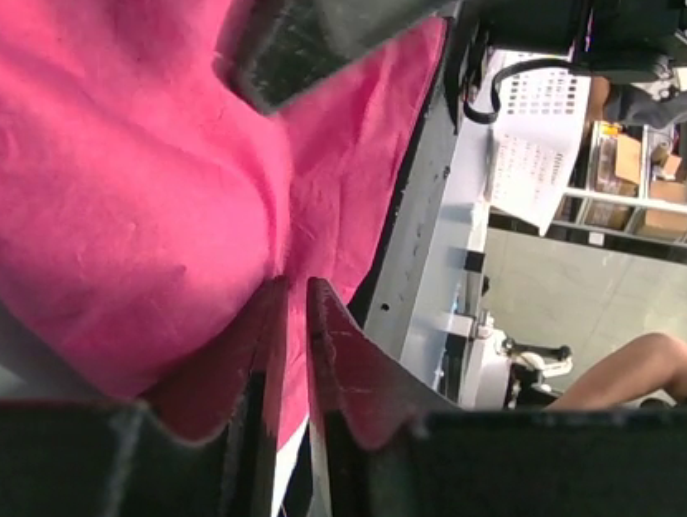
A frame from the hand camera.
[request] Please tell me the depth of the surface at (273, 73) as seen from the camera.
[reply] roughly 81 millimeters
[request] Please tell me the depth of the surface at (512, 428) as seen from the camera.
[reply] roughly 35 millimeters
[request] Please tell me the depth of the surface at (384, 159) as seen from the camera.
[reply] roughly 152 millimeters
